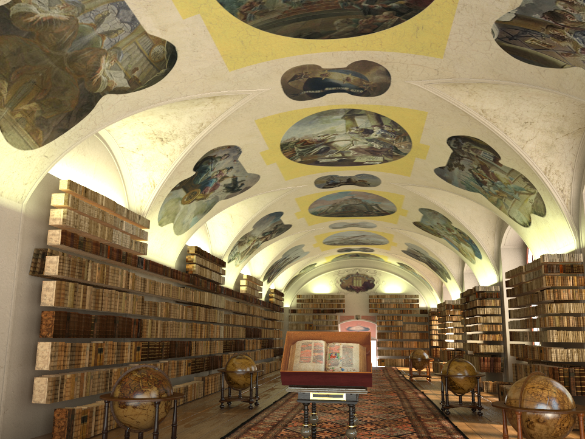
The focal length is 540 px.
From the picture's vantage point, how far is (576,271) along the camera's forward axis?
40.3ft

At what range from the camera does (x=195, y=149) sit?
13.6 metres

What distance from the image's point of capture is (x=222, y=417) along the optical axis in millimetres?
12700

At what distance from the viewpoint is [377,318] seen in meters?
36.8

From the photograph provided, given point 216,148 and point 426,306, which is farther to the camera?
point 426,306

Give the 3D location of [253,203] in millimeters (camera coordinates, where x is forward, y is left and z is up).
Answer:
(20467, 1501, 609)

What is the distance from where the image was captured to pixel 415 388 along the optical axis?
20140mm

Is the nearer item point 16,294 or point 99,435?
point 16,294

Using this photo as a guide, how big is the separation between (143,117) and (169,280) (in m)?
6.17

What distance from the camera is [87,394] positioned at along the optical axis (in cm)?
1063

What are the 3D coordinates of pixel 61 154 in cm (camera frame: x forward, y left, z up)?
(1009, 432, 121)

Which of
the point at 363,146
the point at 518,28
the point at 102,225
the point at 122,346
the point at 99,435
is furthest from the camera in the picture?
the point at 363,146

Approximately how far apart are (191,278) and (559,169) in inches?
432

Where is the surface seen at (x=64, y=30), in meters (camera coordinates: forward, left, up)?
(8.15, 3.42, 2.83)

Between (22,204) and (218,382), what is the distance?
36.0 ft

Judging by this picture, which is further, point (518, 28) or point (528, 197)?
point (528, 197)

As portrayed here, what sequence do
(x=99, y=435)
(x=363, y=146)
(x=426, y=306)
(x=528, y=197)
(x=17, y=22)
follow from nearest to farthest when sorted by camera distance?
(x=17, y=22) < (x=99, y=435) < (x=528, y=197) < (x=363, y=146) < (x=426, y=306)

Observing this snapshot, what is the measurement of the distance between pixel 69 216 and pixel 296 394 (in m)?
10.5

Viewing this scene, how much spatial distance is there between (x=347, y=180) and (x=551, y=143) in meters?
8.31

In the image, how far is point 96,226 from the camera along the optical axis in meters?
11.2

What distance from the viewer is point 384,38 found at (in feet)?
33.7

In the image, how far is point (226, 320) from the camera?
21498 millimetres

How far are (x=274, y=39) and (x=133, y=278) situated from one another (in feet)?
21.3
